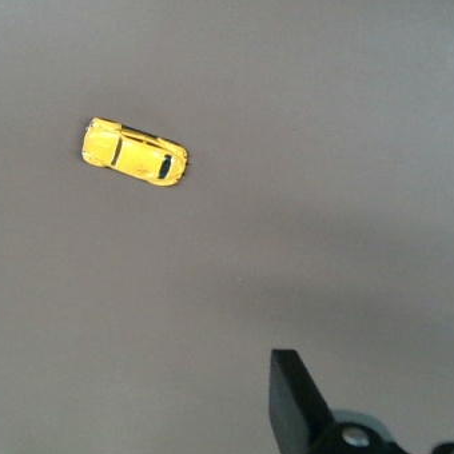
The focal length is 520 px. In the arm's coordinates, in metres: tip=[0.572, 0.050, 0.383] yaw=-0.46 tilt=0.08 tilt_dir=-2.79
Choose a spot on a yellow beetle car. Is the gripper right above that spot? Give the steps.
Yellow beetle car: pixel (140, 155)
Spot straight below the gripper: (161, 170)
Error right in the image ~ -0.021 m
Error up in the image ~ 0.014 m
Image right, in the arm's axes = (cos(yaw), sin(yaw)) = (cos(-0.46), sin(-0.46)) = (0.896, -0.444)
Image up, in the arm's axes = (-sin(yaw), cos(yaw)) = (0.444, 0.896)
Move = error right * image right + error up * image up = -0.021 * (0.896, -0.444) + 0.014 * (0.444, 0.896) = (-0.013, 0.022) m
New position = tip + move = (0.572, 0.050) + (-0.013, 0.022) = (0.559, 0.072) m
Length of the move = sqrt((-0.013)**2 + 0.022**2) = 0.026 m
Lined up (within 0.02 m)? 0.026 >= 0.02, so no
